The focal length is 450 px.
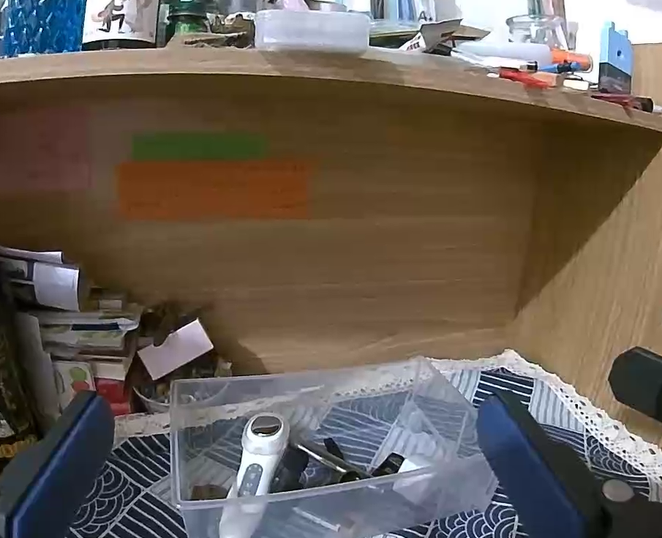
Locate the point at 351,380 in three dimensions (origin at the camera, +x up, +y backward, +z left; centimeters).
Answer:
(-11.8, -46.5, -2.2)

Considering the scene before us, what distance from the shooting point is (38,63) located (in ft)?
0.638

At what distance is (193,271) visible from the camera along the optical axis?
1.572ft

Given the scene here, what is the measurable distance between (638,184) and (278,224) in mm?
406

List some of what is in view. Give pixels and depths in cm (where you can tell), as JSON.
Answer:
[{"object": "clear box", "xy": [326, 454]}, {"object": "shelf", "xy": [223, 62], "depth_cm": 22.9}]

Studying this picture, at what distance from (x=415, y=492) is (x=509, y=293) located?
15.24 inches

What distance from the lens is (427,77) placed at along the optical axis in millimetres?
264

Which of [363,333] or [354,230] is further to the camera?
[363,333]

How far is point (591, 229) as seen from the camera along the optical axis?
0.475 metres

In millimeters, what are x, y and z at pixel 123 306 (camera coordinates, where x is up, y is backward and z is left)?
(-39, -425, 212)

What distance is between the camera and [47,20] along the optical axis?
0.702 ft

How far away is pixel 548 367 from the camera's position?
21.73 inches

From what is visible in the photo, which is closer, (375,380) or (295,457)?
(295,457)

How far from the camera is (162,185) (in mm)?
441

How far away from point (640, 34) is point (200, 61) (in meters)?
0.481

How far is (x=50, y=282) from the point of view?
0.321 m

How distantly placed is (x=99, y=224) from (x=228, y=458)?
0.276 metres
